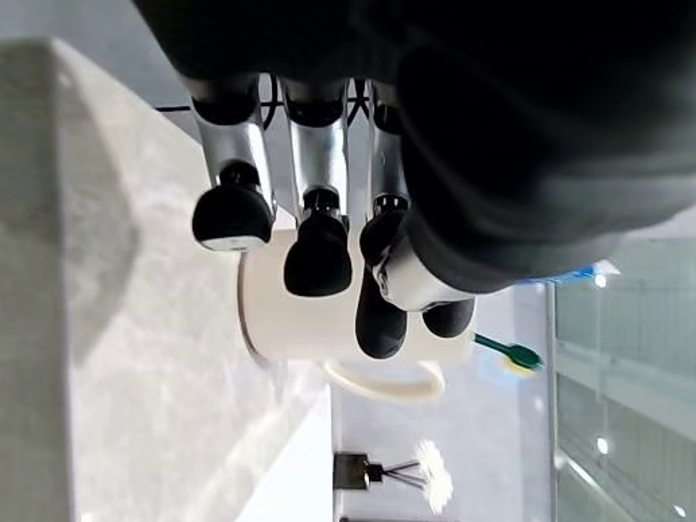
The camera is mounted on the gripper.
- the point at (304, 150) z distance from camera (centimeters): 16
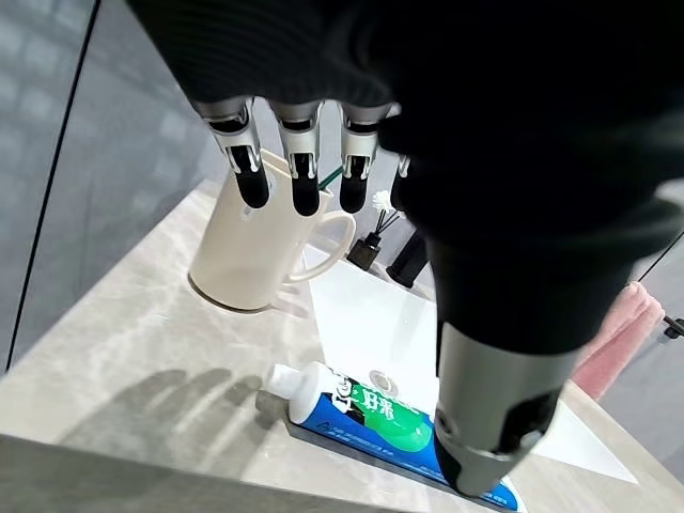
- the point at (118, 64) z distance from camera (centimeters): 47
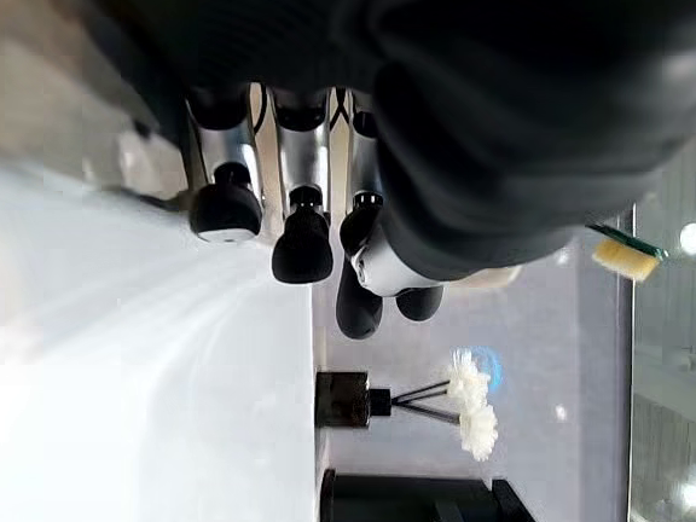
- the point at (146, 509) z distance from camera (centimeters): 27
